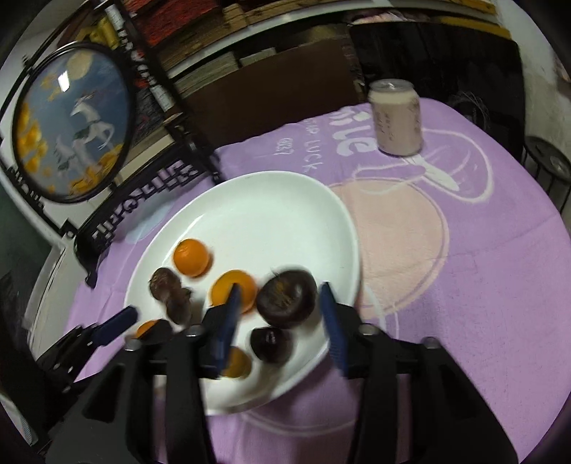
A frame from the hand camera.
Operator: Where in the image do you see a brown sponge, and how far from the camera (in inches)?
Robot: Not found
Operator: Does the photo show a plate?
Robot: Yes
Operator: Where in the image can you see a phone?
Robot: Not in this picture
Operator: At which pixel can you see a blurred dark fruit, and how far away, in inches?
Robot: <286, 297>, 6 in
